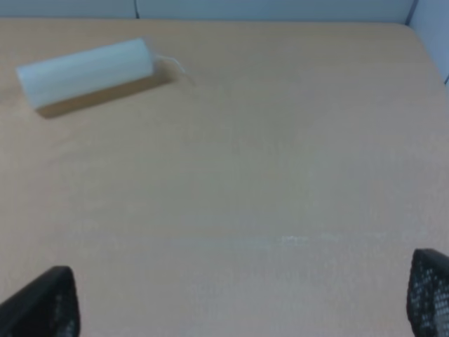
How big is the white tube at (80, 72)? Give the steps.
Actual size: about 14.4 cm
Endpoints: (23, 89), (149, 52)
Apparent size = sqrt((149 - 23)^2 + (89 - 52)^2) = 131 px
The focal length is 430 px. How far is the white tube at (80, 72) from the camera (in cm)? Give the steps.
Depth = focal length * actual size / apparent size = 430 * 14.4 / 131 = 47.3 cm
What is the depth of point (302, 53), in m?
0.602
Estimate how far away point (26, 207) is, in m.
0.411
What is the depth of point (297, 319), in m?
0.356
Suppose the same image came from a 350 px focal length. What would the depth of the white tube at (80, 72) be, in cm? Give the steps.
Depth = focal length * actual size / apparent size = 350 * 14.4 / 131 = 38.5 cm
